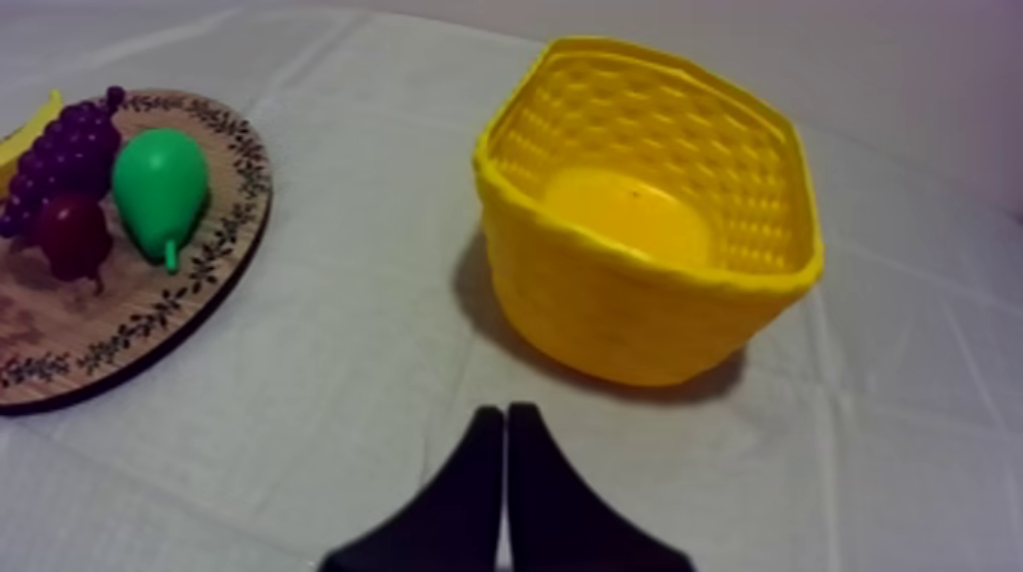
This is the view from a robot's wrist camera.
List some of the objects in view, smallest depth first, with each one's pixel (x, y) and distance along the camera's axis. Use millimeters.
round wooden tray: [61, 344], 253 mm
dark red toy fruit: [70, 230], 269 mm
green toy pear: [160, 178], 292 mm
purple toy grapes: [75, 152], 298 mm
yellow plastic basket: [646, 215], 431 mm

